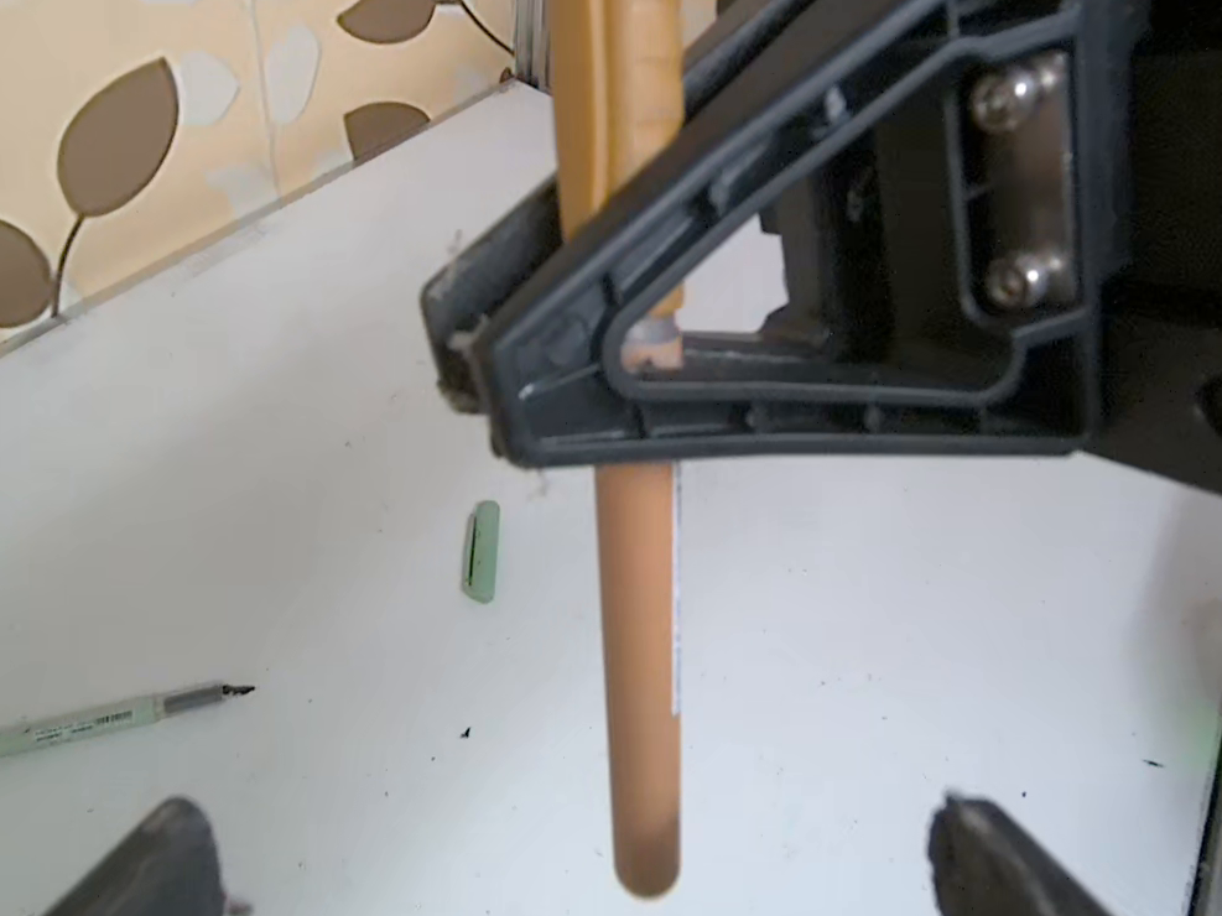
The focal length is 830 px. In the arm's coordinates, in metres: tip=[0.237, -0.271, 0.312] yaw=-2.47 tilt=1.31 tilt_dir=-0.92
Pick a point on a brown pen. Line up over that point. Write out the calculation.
Brown pen: pixel (637, 664)
Where the gripper would land: below the image
Gap right in the image ≈ 0.007 m
Gap up in the image ≈ 0.020 m
Image right, in the arm's axes = (cos(yaw), sin(yaw)) = (cos(-2.47), sin(-2.47)) = (-0.783, -0.622)
Image up, in the arm's axes = (-sin(yaw), cos(yaw)) = (0.622, -0.783)
Move = gap right · image right + gap up · image up = 0.007 · (-0.783, -0.622) + 0.020 · (0.622, -0.783) = (0.007, -0.020) m
Goal = tip + move = (0.237, -0.271) + (0.007, -0.020) = (0.244, -0.291) m
Distance to move = √(0.007² + (-0.020)²) = 0.021 m
Lined up already (within 0.02 m)? 0.021 ≥ 0.02, so no
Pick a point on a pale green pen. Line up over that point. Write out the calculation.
Pale green pen: pixel (105, 721)
Where the gripper would land: below the image
Gap right in the image ≈ -0.203 m
Gap up in the image ≈ 0.151 m
Image right, in the arm's axes = (cos(yaw), sin(yaw)) = (cos(-2.47), sin(-2.47)) = (-0.783, -0.622)
Image up, in the arm's axes = (-sin(yaw), cos(yaw)) = (0.622, -0.783)
Move = gap right · image right + gap up · image up = -0.203 · (-0.783, -0.622) + 0.151 · (0.622, -0.783) = (0.253, 0.008) m
Goal = tip + move = (0.237, -0.271) + (0.253, 0.008) = (0.490, -0.263) m
Distance to move = √(0.253² + 0.008²) = 0.253 m
Lined up already (within 0.02 m)? 0.253 ≥ 0.02, so no
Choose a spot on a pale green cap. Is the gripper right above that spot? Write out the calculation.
Pale green cap: pixel (482, 551)
Where the gripper would land: below the image
Gap right in the image ≈ -0.035 m
Gap up in the image ≈ 0.246 m
Image right, in the arm's axes = (cos(yaw), sin(yaw)) = (cos(-2.47), sin(-2.47)) = (-0.783, -0.622)
Image up, in the arm's axes = (-sin(yaw), cos(yaw)) = (0.622, -0.783)
Move = gap right · image right + gap up · image up = -0.035 · (-0.783, -0.622) + 0.246 · (0.622, -0.783) = (0.180, -0.171) m
Goal = tip + move = (0.237, -0.271) + (0.180, -0.171) = (0.417, -0.442) m
Distance to move = √(0.180² + (-0.171)²) = 0.248 m
Lined up (within 0.02 m)? 0.248 ≥ 0.02, so no
